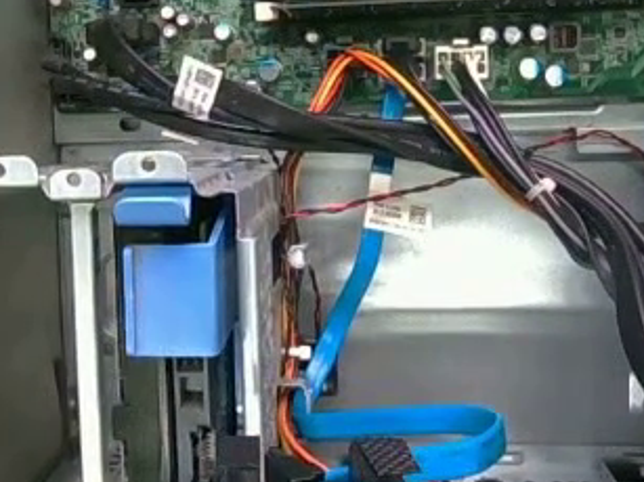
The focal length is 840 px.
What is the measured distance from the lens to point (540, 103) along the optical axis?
324 mm

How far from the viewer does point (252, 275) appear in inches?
7.93

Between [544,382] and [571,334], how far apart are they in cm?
2.3

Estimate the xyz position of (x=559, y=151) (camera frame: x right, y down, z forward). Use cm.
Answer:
(9.1, -3.5, 32.7)

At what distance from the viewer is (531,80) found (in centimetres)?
31.4

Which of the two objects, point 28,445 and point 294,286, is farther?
point 28,445

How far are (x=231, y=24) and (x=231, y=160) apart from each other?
0.286 ft

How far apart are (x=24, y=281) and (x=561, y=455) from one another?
0.226 meters

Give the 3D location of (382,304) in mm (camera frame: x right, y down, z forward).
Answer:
(24, 26, 352)

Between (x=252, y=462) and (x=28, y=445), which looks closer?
(x=252, y=462)

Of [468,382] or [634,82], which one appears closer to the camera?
[634,82]

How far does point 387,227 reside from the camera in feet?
0.938

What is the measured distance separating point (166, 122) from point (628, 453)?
0.752 feet

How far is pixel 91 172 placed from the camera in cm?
18.7

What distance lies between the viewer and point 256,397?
0.207 metres

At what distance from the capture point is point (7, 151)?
284 mm

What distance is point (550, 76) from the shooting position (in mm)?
309
